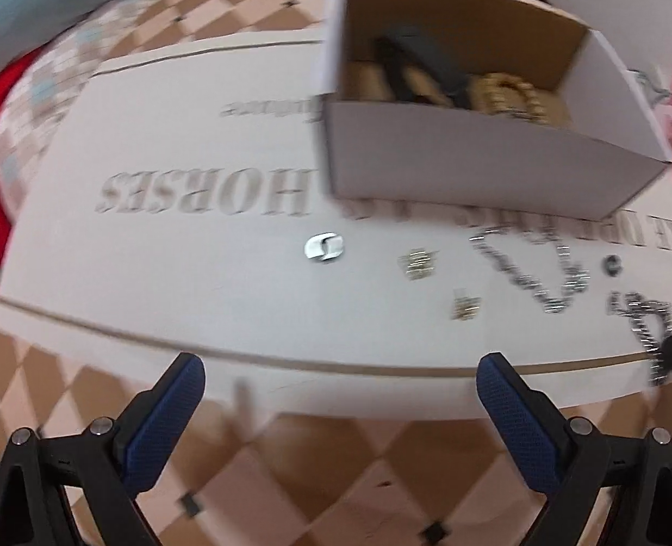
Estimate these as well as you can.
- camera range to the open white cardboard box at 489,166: 13cm
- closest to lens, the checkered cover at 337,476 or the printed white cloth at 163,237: the checkered cover
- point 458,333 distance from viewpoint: 15cm
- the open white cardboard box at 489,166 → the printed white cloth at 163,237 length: 17cm
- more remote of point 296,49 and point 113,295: point 296,49
